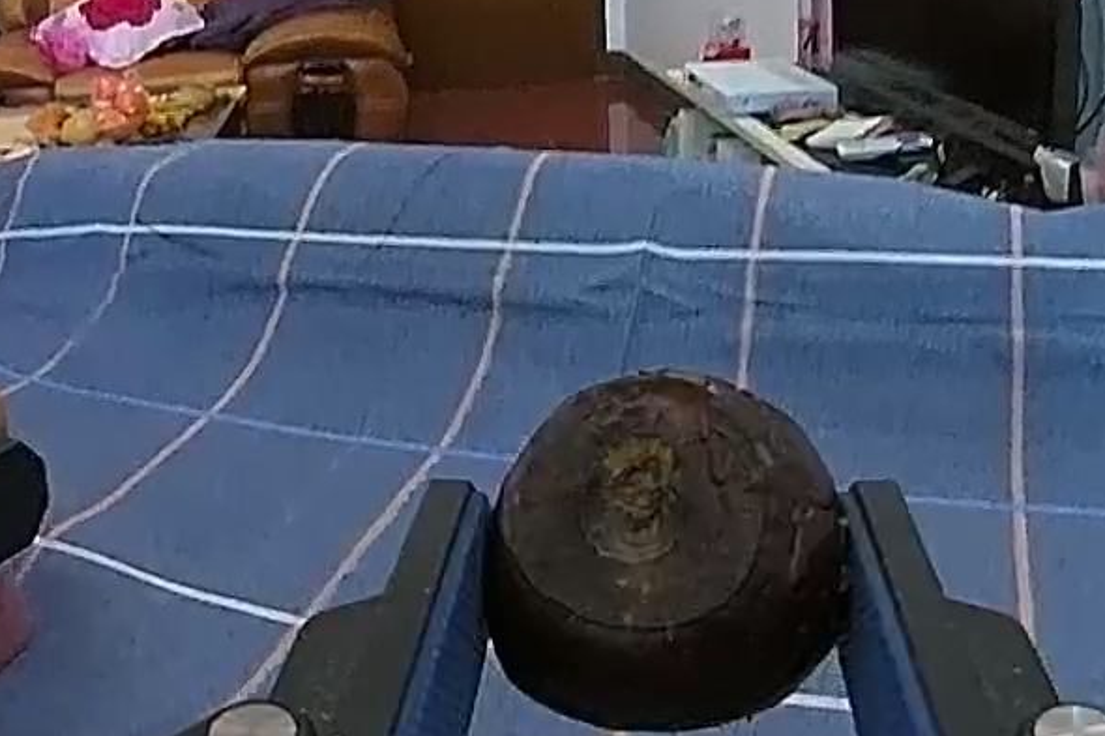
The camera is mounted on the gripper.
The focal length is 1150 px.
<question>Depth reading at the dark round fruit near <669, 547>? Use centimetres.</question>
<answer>10.7 cm</answer>
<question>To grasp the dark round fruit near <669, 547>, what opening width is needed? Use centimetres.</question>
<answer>3.5 cm</answer>
